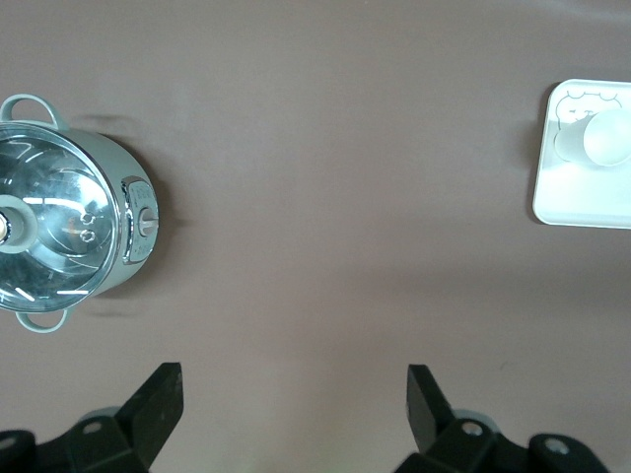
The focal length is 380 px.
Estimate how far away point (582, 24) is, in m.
0.567
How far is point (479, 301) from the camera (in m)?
0.639
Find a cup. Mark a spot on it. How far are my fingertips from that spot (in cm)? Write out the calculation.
Where the fingertips would meet: pixel (294, 385), depth ≈ 16.4 cm
Cup: pixel (596, 140), depth ≈ 50.9 cm
Forward = object depth − fingertip depth = 50.9 − 16.4 = 34.5 cm
Right of the fingertips ≈ 38.5 cm
Down from the fingertips ≈ -19.7 cm
Straight-line distance = √(forward² + right² + down²) = √(34.5² + 38.5² + (-19.7)²) = 55.3 cm
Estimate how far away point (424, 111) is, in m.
0.589
